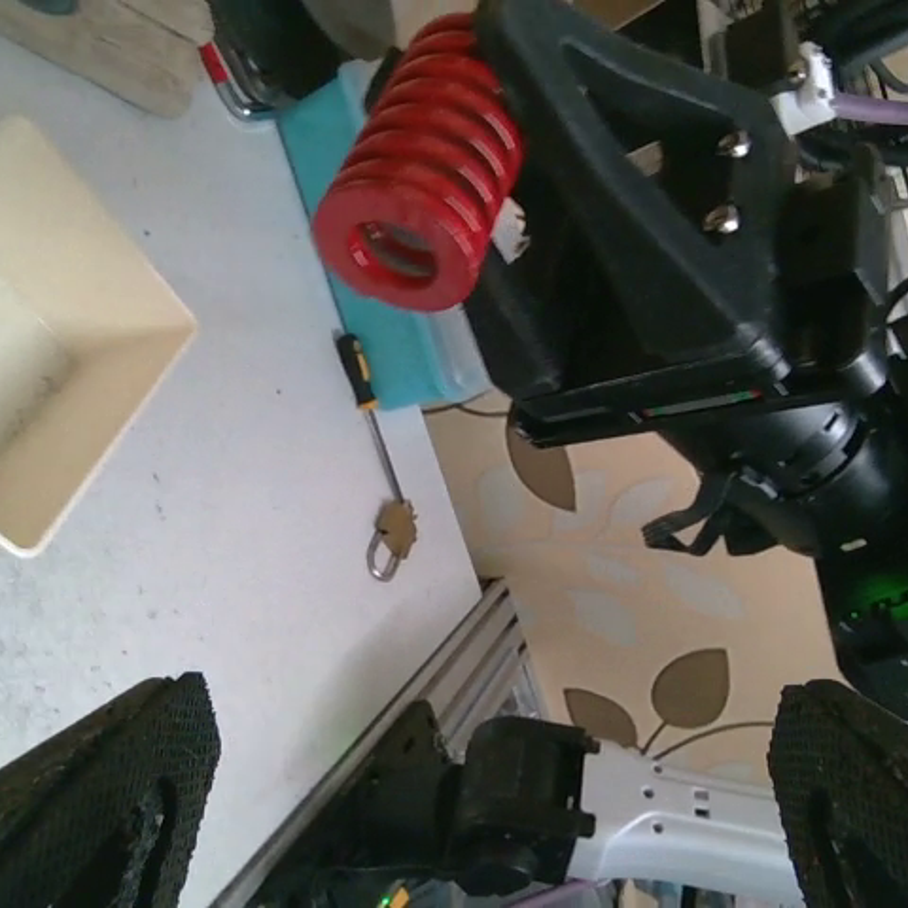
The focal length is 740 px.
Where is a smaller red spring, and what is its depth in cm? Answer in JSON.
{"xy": [405, 216], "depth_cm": 13.0}
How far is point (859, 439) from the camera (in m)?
0.223
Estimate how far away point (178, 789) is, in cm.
8.5
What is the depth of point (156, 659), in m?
0.366
